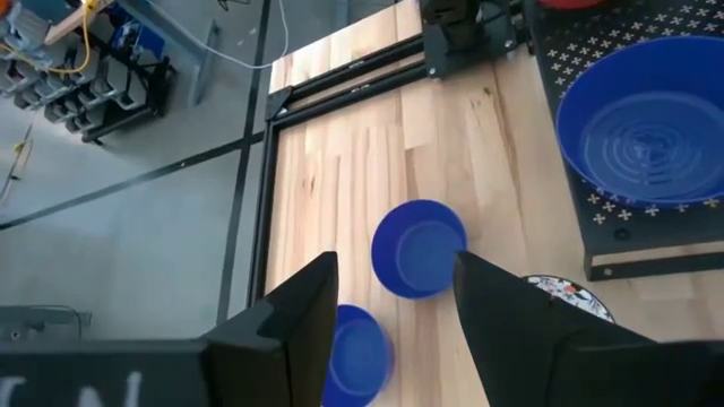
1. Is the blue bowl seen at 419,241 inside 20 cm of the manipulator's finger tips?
no
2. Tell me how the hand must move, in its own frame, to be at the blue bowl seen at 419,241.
right by 5.9 cm, then down by 14.9 cm, then forward by 33.7 cm
